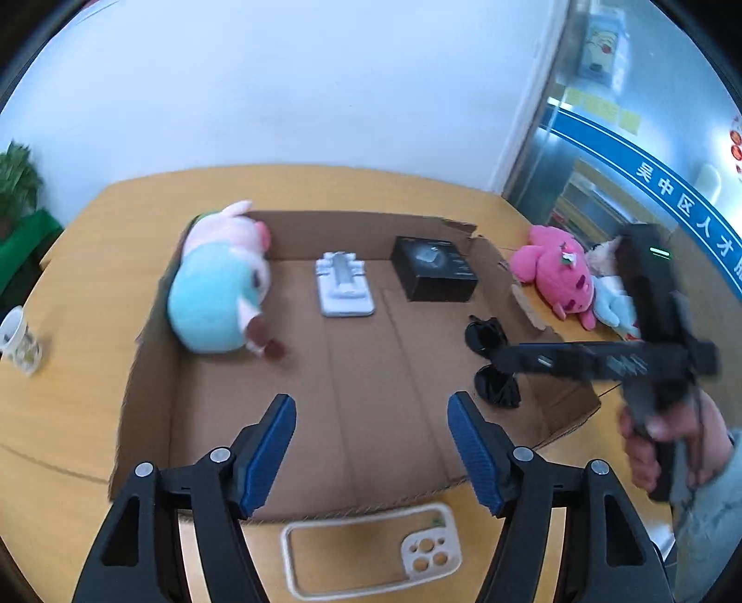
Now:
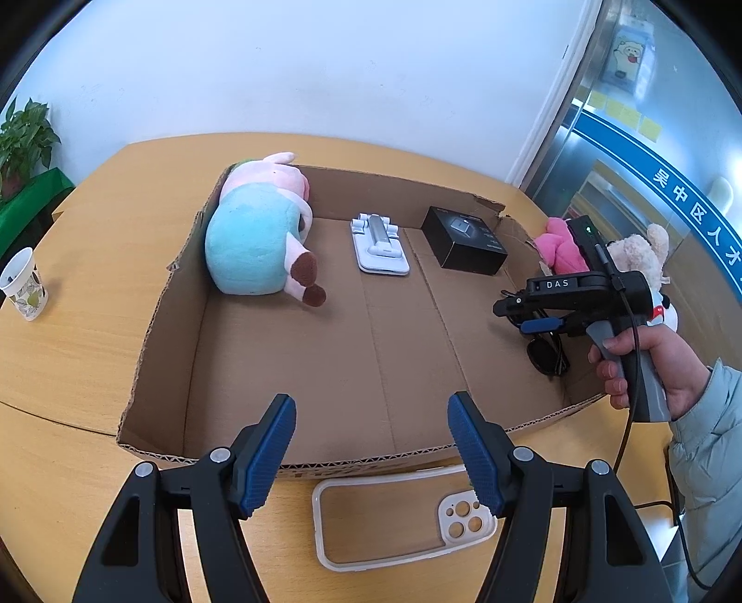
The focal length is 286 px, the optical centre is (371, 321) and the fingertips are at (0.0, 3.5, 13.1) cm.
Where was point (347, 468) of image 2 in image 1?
[309, 514]
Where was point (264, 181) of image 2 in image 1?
[218, 240]
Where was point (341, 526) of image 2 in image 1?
[309, 561]
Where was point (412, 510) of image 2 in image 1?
[376, 547]
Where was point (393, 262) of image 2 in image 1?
[356, 303]
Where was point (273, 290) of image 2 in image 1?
[235, 348]
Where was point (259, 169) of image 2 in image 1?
[214, 226]
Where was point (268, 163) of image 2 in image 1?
[224, 218]
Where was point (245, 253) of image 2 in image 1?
[203, 318]
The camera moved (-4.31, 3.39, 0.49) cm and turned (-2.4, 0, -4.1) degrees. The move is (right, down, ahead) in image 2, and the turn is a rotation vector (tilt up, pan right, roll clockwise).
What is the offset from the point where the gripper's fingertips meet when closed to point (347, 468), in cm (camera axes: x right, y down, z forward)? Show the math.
Same point in image 1: (309, 514)
Lens distortion: too large to triangulate
Depth by eye ≈ 14.1 cm
Right of the camera ≈ -1.3 cm
Down from the camera ≈ 8.0 cm
From the fingertips = (right, down, depth) − fingertips = (-1.3, 8.0, 14.1) − (0.0, 3.5, 13.1) = (-1.3, 4.5, 1.0) cm
Would the fingertips close on that exact spot? no
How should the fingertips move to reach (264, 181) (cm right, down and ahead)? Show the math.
Same point in image 1: (218, 240)
Lens distortion: too large to triangulate
Depth by eye ≈ 24.0 cm
Right of the camera ≈ -10.4 cm
Down from the camera ≈ -13.7 cm
From the fingertips = (right, down, depth) − fingertips = (-10.4, -13.7, 24.0) − (0.0, 3.5, 13.1) = (-10.4, -17.2, 10.9) cm
Would the fingertips close on that exact spot? no
